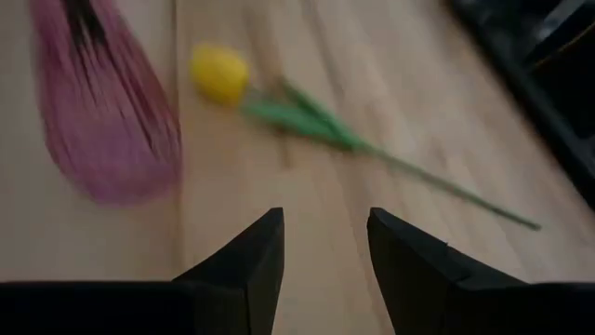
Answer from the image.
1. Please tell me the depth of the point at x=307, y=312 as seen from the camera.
around 0.179 m
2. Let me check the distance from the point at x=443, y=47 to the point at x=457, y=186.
around 0.232 m
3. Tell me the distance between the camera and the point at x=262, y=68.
around 0.281 m
